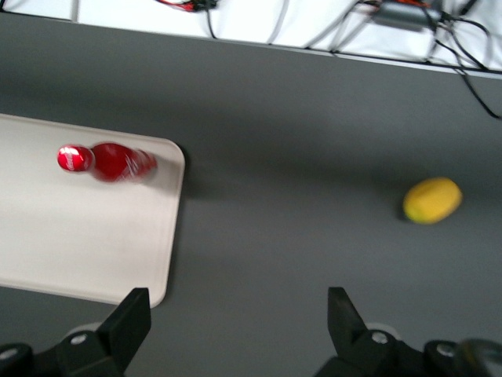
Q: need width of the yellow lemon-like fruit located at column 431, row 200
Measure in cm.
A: about 8.3 cm
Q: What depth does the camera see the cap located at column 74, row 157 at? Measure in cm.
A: about 30.5 cm
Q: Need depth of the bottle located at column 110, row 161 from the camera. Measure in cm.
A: about 35.1 cm
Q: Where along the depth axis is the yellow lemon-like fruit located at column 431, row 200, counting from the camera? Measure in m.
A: about 0.438 m
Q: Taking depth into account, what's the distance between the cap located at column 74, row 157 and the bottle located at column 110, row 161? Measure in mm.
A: about 49 mm
